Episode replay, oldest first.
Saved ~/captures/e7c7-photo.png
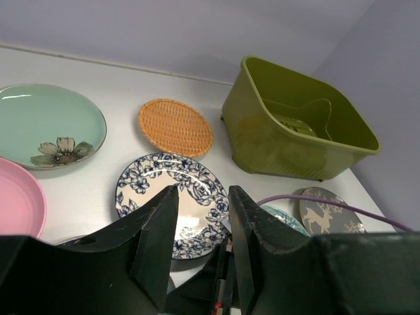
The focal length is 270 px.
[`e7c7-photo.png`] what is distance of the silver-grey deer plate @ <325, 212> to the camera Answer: 65.9 centimeters
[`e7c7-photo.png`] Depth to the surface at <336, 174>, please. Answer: 68.3 centimeters
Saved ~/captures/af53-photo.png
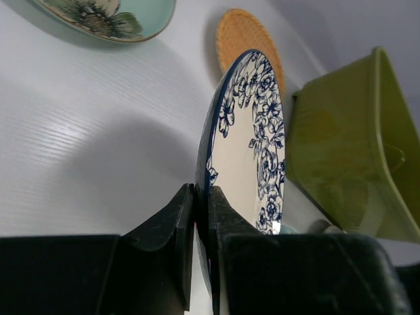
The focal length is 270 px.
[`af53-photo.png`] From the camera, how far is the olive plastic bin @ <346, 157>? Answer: 39.3 centimeters
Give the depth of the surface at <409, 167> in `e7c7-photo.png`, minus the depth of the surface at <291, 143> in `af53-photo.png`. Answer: 27.2 centimeters
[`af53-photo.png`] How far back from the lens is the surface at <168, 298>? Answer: 6.5 centimeters
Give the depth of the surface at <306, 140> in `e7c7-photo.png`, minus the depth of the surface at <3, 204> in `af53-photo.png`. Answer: 31.5 centimeters
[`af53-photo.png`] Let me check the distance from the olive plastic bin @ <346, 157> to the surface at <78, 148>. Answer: 35.8 centimeters
